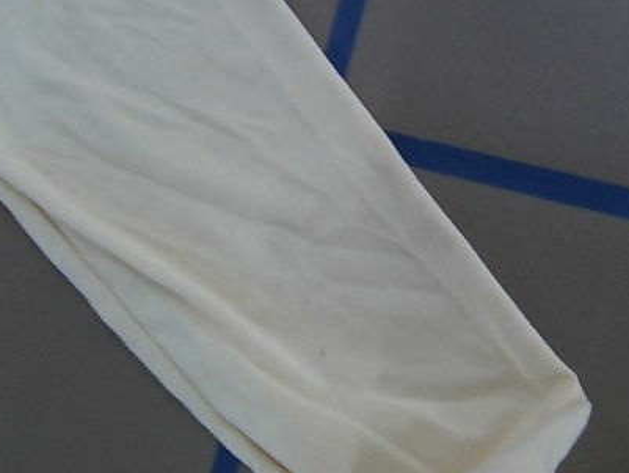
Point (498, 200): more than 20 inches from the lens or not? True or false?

False.

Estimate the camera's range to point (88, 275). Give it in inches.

11.0 inches.

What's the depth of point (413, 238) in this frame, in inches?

9.8 inches.

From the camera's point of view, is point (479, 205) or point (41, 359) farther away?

Point (41, 359).

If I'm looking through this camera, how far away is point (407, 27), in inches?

10.0 inches.

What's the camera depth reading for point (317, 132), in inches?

10.2 inches.

